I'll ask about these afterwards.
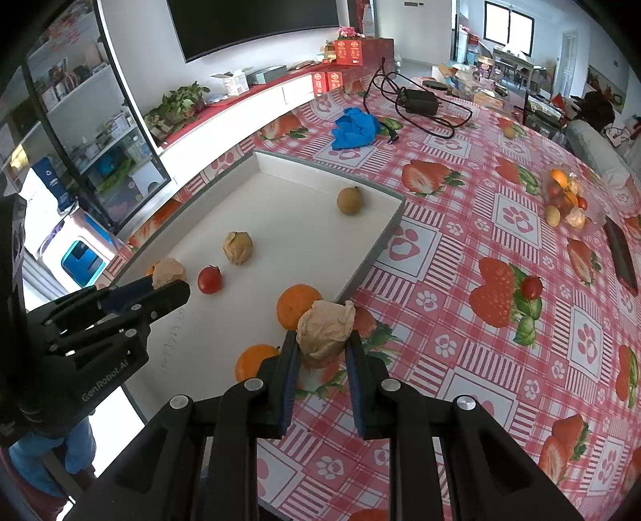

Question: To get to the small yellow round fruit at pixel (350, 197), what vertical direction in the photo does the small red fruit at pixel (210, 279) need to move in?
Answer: Up.

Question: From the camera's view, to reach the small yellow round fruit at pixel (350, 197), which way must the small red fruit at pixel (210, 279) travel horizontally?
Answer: Right.

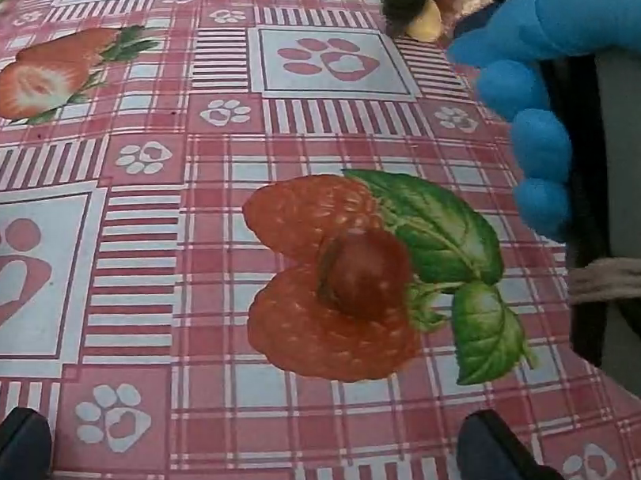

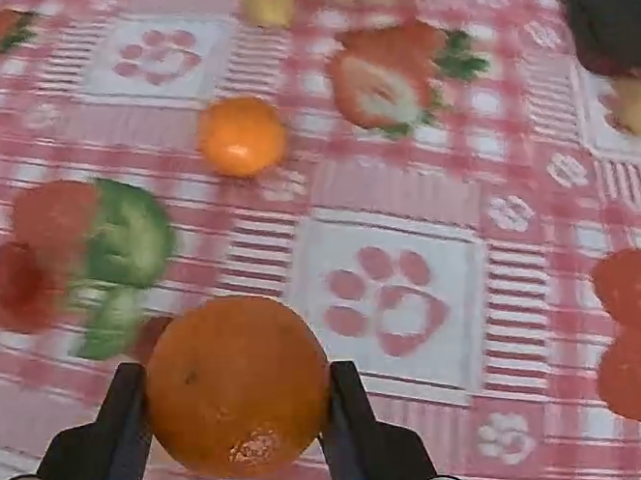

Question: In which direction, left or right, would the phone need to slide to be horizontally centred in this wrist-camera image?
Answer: Left.

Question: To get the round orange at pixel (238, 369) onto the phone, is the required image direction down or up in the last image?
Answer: Up.

